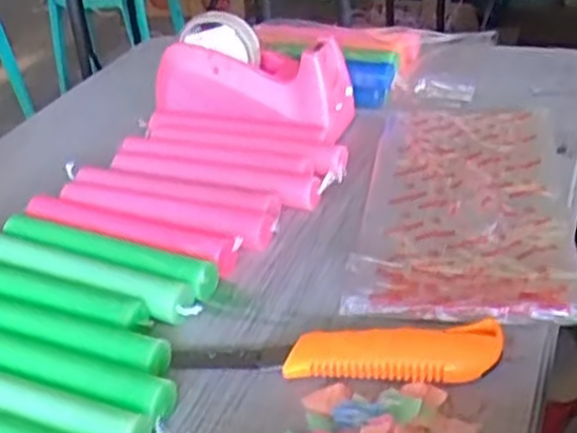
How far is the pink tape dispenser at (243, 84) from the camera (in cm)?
77.6
